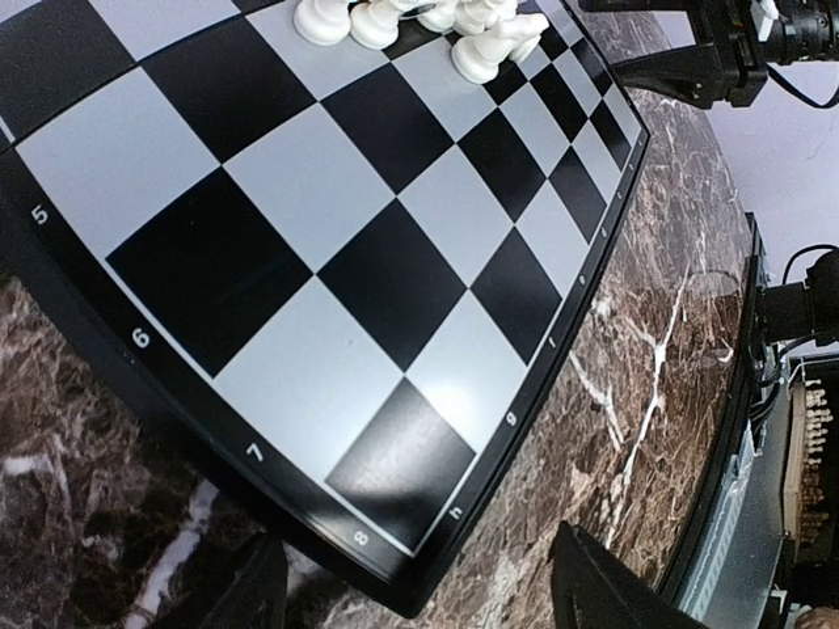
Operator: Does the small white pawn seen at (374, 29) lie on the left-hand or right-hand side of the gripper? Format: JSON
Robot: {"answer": "left"}
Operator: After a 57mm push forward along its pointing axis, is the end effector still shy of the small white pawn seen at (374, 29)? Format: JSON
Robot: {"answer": true}
